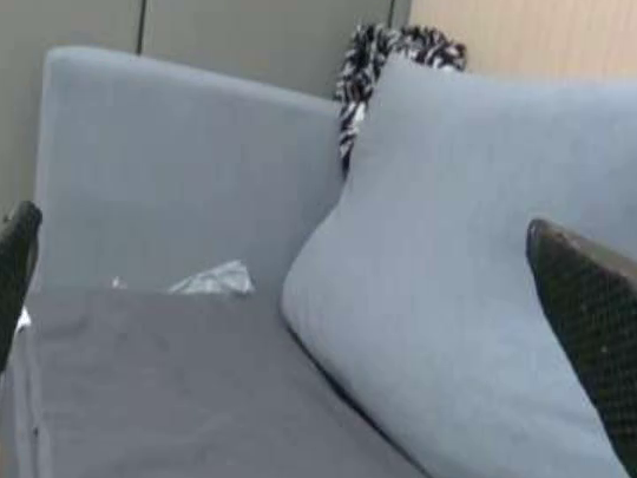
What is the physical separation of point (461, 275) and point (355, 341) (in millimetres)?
139

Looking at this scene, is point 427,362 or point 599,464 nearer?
point 599,464

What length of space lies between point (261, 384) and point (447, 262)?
23.8 cm

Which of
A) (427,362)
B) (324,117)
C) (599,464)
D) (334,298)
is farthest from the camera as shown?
(324,117)

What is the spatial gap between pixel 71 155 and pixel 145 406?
42.0 centimetres

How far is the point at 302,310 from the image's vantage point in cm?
82.2

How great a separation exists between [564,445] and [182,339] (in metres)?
0.449

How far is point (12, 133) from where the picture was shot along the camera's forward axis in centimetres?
94.5

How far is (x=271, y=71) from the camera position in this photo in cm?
114.9

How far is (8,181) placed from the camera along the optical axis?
955 mm

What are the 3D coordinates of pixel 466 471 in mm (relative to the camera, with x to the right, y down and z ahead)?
(135, 163, 551)

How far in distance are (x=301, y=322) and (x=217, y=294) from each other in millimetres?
186

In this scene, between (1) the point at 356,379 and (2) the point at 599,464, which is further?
(1) the point at 356,379

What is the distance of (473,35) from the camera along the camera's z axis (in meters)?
1.116

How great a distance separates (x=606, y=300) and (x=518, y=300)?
0.510 meters

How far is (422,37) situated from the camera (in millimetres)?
1046

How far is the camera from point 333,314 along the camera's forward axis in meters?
0.755

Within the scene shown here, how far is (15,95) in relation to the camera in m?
0.938

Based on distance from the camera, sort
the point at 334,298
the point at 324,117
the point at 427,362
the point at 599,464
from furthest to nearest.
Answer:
the point at 324,117, the point at 334,298, the point at 427,362, the point at 599,464

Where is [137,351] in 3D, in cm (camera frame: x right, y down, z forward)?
(-21.9, 10.2, 66.5)

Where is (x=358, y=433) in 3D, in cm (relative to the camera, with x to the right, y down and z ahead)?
(4.1, 16.0, 63.4)

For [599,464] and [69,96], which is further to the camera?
[69,96]

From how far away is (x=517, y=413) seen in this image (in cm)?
53.8
